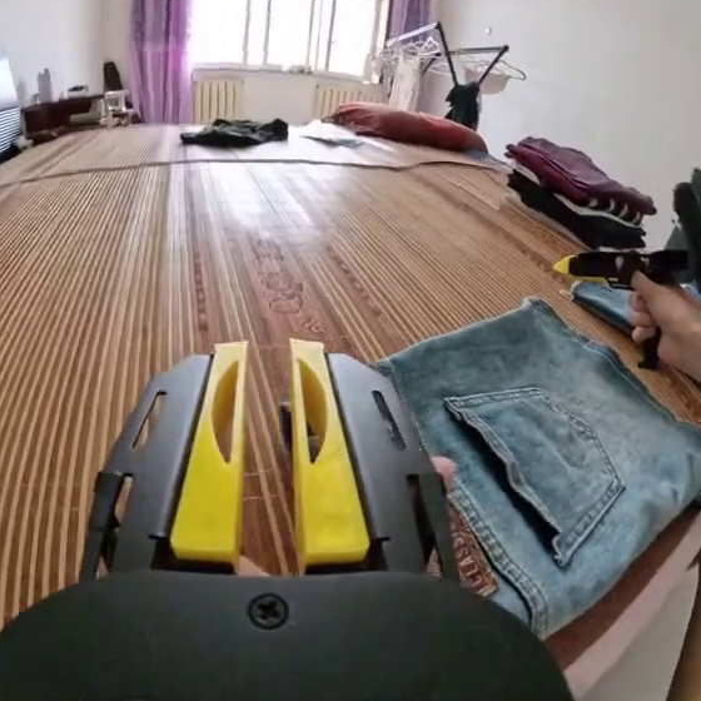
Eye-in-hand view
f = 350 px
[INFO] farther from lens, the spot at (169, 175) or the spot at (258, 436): The spot at (169, 175).
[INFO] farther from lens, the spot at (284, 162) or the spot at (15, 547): The spot at (284, 162).
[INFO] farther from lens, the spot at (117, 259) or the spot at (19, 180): The spot at (19, 180).
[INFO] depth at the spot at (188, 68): 307.9 centimetres.
